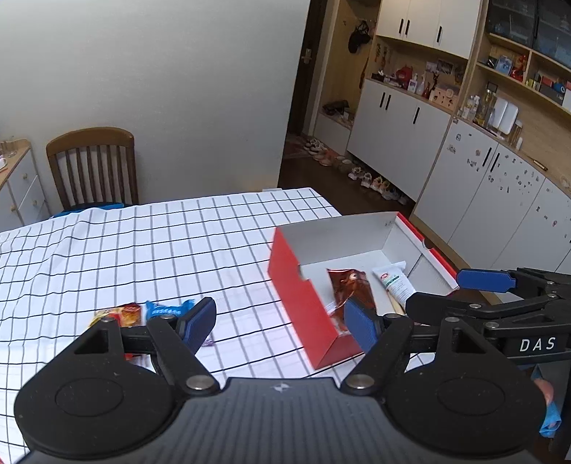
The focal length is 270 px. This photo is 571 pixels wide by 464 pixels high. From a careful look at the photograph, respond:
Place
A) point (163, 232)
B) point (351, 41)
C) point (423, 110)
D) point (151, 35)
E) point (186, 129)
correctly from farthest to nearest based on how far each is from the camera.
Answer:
point (351, 41), point (423, 110), point (186, 129), point (151, 35), point (163, 232)

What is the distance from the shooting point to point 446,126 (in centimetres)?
159.0

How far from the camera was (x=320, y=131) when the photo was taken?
9.603ft

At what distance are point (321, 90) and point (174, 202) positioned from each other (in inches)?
105.11

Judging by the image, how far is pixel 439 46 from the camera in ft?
4.617

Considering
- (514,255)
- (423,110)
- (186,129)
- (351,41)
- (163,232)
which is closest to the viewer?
(163,232)

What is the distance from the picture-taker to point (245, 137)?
125.6 centimetres

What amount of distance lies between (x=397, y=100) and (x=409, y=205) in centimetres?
89.6

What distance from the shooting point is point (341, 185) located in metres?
2.391

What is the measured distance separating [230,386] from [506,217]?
75.14 inches

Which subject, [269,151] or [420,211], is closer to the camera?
[269,151]

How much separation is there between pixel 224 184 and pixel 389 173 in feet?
4.851

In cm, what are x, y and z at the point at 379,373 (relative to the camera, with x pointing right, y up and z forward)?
(2.5, -3.7, 6.2)

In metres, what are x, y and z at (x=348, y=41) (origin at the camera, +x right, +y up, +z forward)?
(0.700, 2.089, 2.393)

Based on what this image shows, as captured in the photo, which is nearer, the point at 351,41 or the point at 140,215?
the point at 140,215

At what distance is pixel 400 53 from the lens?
6.598 ft

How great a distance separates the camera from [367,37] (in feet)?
7.410

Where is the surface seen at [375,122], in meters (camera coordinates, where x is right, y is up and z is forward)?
(0.791, 0.965, 2.182)

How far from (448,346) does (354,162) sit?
2.688 meters

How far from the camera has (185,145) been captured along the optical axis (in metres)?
1.137

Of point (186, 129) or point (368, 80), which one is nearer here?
point (186, 129)

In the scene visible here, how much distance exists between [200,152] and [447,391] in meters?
1.295

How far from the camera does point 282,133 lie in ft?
4.390
